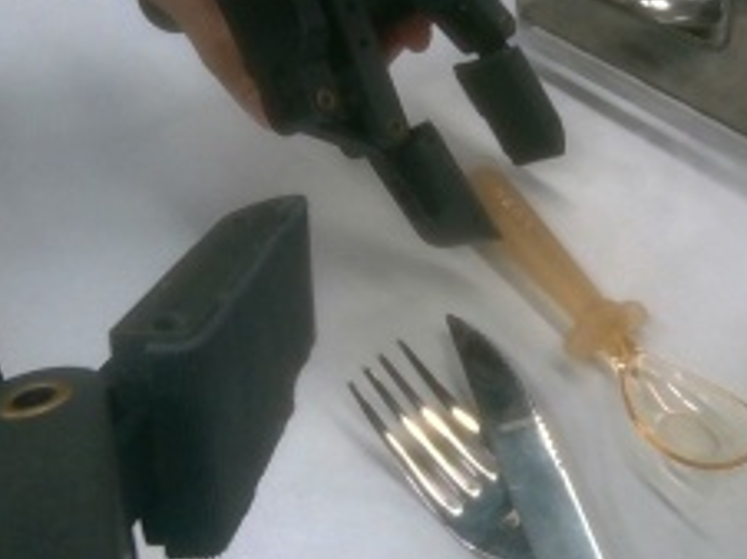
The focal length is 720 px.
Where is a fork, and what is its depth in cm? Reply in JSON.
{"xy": [434, 441], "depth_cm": 19.1}
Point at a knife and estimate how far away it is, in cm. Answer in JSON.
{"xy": [510, 421], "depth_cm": 18.9}
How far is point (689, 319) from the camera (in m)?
0.212
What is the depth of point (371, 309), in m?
0.226
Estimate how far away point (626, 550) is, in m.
0.168
